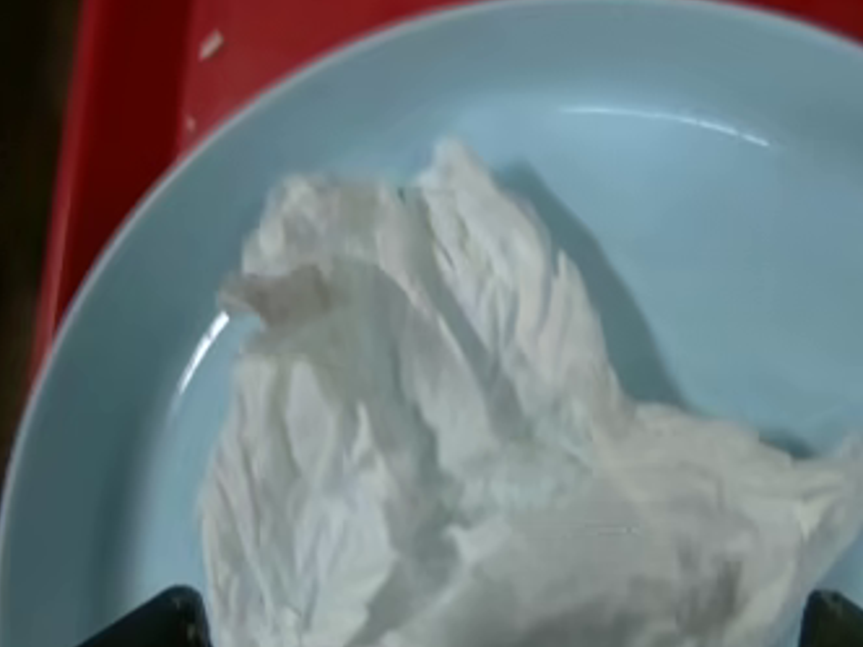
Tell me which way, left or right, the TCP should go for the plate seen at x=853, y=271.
right

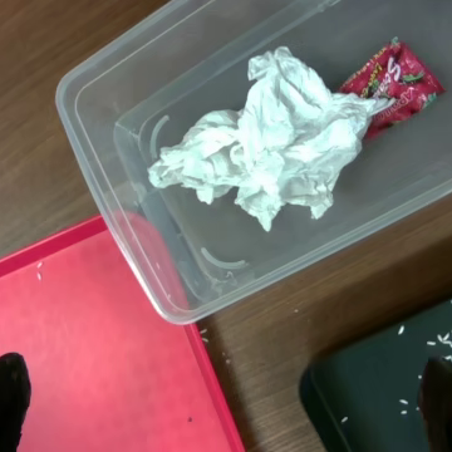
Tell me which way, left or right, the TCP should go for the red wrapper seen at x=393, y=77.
right

